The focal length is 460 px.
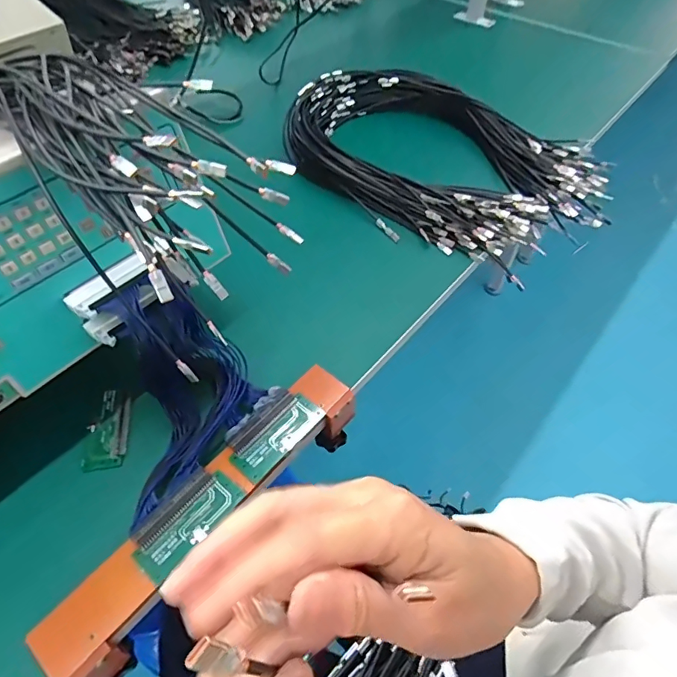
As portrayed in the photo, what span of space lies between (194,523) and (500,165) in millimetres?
681

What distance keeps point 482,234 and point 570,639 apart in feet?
1.50

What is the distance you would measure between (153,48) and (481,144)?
0.71 metres

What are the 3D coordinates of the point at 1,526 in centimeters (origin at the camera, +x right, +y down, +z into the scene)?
(-34.5, 19.3, 47.4)

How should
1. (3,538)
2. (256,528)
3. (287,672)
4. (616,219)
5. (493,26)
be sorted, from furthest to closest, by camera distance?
1. (616,219)
2. (493,26)
3. (3,538)
4. (256,528)
5. (287,672)

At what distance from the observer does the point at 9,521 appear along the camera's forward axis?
0.48m

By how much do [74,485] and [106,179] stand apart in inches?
14.22

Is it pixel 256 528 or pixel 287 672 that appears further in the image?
pixel 256 528

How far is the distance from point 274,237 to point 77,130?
340 millimetres

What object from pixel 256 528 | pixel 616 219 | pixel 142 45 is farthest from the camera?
pixel 616 219

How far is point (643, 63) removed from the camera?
991 millimetres

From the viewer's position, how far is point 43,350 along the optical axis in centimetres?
39.7

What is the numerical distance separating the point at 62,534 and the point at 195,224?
0.37 meters

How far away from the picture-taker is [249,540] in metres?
0.19

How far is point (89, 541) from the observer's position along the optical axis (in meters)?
0.52

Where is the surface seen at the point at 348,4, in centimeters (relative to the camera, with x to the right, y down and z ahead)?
(2.6, -85.9, 119.1)

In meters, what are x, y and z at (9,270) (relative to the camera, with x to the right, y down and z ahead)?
(-0.256, -0.053, 0.359)

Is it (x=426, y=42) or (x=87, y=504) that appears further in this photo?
(x=426, y=42)

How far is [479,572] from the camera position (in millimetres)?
186

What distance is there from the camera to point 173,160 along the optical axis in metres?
0.32

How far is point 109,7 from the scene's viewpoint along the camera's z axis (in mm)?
1008

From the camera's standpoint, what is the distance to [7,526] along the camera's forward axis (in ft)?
1.56

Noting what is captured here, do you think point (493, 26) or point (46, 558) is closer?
point (46, 558)
